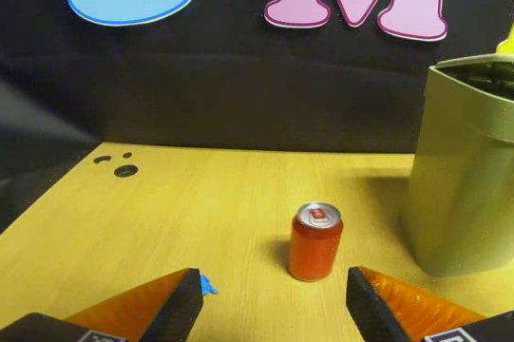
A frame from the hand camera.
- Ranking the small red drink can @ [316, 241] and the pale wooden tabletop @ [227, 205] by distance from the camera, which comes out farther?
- The pale wooden tabletop.
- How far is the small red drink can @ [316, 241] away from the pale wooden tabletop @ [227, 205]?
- Approx. 23.1 cm.
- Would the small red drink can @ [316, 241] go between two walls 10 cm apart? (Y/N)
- Y.
